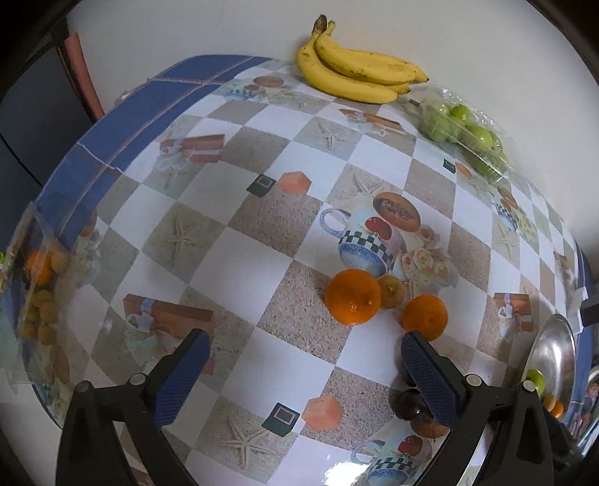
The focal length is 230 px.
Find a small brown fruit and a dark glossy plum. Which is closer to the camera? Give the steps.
Small brown fruit: pixel (391, 292), depth ~ 15.9 cm
Dark glossy plum: pixel (408, 408), depth ~ 13.3 cm
Depths: 13.3 < 15.9
Closer: dark glossy plum
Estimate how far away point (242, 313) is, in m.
0.166
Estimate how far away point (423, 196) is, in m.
0.218
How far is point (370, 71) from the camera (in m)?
0.230
